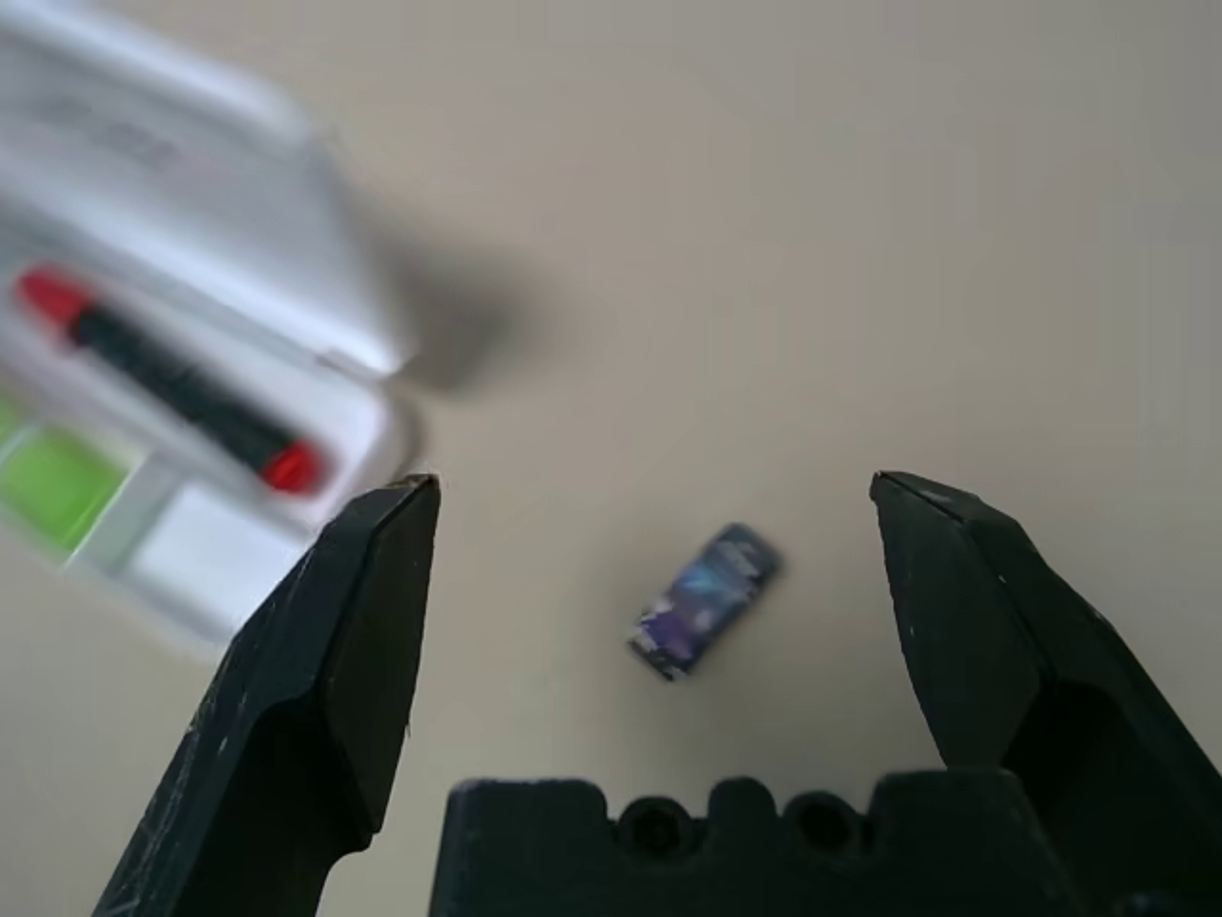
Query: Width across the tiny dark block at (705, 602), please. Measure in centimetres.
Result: 1.9 cm
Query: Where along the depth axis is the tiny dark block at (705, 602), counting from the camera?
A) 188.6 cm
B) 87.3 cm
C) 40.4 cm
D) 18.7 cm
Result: D
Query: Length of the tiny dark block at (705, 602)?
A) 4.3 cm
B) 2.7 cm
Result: A
